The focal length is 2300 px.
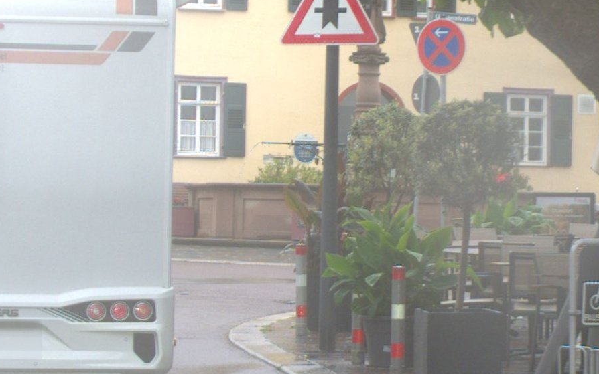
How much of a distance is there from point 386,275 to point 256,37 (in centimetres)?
3184

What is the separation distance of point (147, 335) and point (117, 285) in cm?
33

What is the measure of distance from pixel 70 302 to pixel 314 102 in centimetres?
3586

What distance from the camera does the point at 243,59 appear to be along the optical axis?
48177 mm

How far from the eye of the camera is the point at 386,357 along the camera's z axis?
17048 millimetres

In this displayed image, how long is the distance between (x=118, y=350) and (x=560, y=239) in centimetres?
831

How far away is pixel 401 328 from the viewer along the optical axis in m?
16.7

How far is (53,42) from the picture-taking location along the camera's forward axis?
12750mm

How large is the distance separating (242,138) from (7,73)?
3551 centimetres

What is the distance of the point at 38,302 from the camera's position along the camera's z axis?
12.7m

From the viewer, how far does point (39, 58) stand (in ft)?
41.7

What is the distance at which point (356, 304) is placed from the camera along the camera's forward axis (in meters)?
16.6

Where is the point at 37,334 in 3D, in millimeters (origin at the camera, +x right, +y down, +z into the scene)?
(-1450, 812, 12661)

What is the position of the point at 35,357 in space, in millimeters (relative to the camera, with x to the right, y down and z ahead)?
(-1458, 940, 12659)

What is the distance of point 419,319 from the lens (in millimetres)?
15754

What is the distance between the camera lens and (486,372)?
1526 cm

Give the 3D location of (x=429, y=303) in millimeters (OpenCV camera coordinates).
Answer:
(940, 838, 16640)
